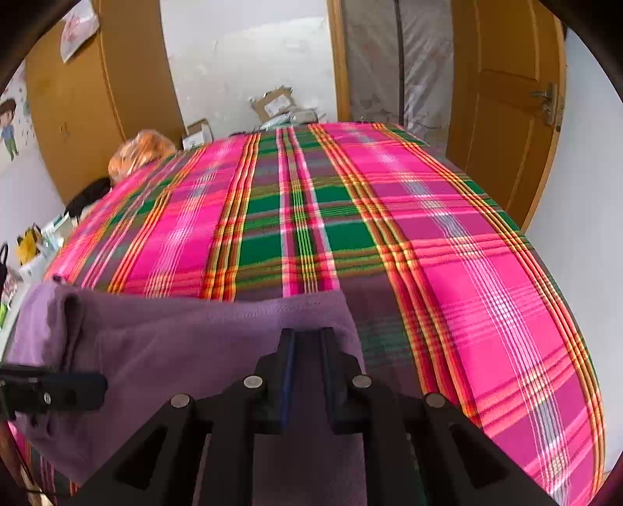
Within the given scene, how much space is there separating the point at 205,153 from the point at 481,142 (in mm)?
1335

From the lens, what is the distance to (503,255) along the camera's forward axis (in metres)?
0.168

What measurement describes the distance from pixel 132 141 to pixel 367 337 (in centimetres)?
100.7

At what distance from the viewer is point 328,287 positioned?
16.6 centimetres

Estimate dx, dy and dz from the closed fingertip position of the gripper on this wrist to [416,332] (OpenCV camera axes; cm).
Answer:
(6.5, 0.0, 0.6)

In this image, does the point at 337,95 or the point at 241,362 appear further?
the point at 337,95

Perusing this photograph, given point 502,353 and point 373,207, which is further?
point 373,207

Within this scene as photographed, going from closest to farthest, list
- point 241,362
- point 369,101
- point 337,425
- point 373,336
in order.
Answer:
point 337,425 < point 241,362 < point 373,336 < point 369,101

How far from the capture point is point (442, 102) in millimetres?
1166

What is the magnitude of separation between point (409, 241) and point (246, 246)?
141 millimetres

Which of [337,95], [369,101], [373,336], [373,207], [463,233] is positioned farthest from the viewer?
[369,101]

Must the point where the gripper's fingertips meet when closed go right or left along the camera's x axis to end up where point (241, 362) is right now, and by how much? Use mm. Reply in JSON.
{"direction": "left", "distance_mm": 35}

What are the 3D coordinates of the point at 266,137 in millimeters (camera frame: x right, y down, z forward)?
(-92, -292, 451)

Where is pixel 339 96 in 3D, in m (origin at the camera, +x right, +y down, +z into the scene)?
(0.163, -0.972, 1.042)

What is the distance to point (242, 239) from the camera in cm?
21.2

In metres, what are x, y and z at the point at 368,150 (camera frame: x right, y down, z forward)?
(0.096, -0.200, 0.344)

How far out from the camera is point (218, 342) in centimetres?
11.8

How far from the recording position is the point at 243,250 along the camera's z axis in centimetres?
20.2

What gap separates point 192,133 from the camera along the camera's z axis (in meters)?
1.147

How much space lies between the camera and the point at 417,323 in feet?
0.457

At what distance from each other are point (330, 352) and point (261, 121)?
1.400 m

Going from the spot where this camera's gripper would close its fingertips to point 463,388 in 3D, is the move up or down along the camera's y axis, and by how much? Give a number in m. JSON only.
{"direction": "down", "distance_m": 0.030}

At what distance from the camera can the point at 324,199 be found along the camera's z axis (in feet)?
0.805

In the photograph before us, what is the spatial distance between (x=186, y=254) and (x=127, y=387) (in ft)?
0.449

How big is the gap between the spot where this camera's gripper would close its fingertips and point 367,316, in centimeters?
4.1

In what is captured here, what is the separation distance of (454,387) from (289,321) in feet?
0.339

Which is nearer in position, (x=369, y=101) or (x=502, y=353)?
(x=502, y=353)
